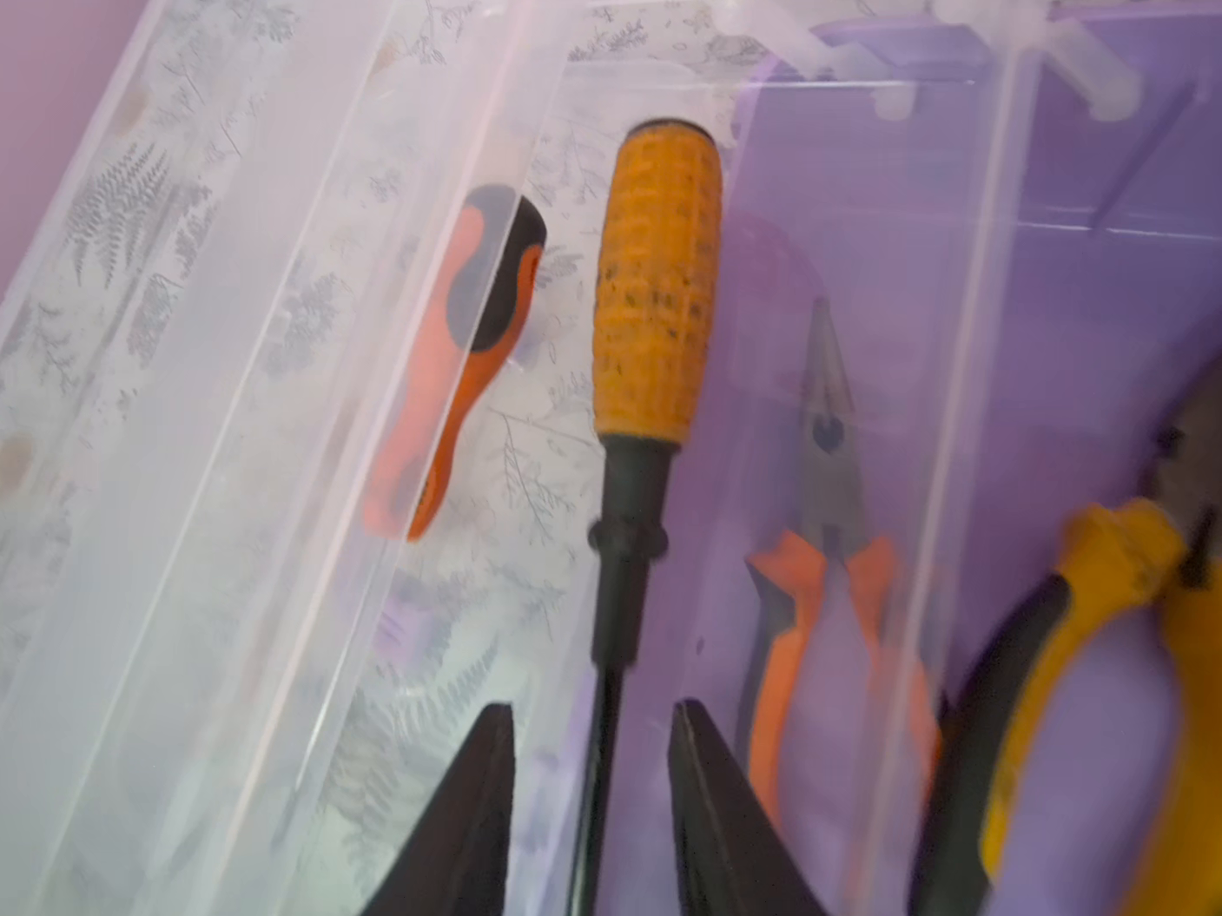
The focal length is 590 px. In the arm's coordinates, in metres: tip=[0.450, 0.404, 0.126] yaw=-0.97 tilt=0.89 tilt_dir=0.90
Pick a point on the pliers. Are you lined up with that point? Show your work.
Pliers: pixel (829, 536)
Spot straight below the gripper: (621, 724)
Offset right in the image ≈ 0.045 m
Offset up in the image ≈ 0.041 m
Image right, in the arm's axes = (cos(yaw), sin(yaw)) = (cos(-0.97), sin(-0.97)) = (0.565, -0.825)
Image up, in the arm's axes = (-sin(yaw), cos(yaw)) = (0.825, 0.565)
Move = offset right × image right + offset up × image up = 0.045 × (0.565, -0.825) + 0.041 × (0.825, 0.565) = (0.059, -0.014) m
New position = tip + move = (0.450, 0.404) + (0.059, -0.014) = (0.509, 0.390) m
Distance to move = √(0.059² + (-0.014)²) = 0.061 m
Lined up (within 0.02 m)? 0.061 ≥ 0.02, so no
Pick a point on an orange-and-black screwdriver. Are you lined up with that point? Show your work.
Orange-and-black screwdriver: pixel (656, 279)
Spot straight below the gripper: (621, 724)
Offset right in the image ≈ 0.016 m
Offset up in the image ≈ 0.078 m
Image right, in the arm's axes = (cos(yaw), sin(yaw)) = (cos(-0.97), sin(-0.97)) = (0.565, -0.825)
Image up, in the arm's axes = (-sin(yaw), cos(yaw)) = (0.825, 0.565)
Move = offset right × image right + offset up × image up = 0.016 × (0.565, -0.825) + 0.078 × (0.825, 0.565) = (0.073, 0.031) m
New position = tip + move = (0.450, 0.404) + (0.073, 0.031) = (0.523, 0.435) m
Distance to move = √(0.073² + 0.031²) = 0.079 m
Lined up (within 0.02 m)? 0.079 ≥ 0.02, so no
